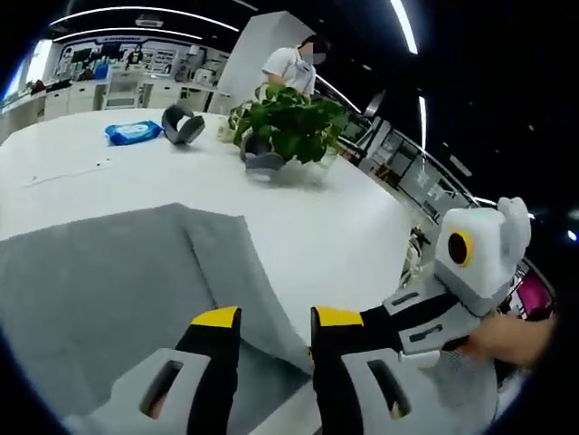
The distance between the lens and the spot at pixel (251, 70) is 237.8 cm.
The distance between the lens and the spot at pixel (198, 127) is 45.2 cm.
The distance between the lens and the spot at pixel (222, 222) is 32.1 cm.
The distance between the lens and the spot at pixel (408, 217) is 108.1 cm.
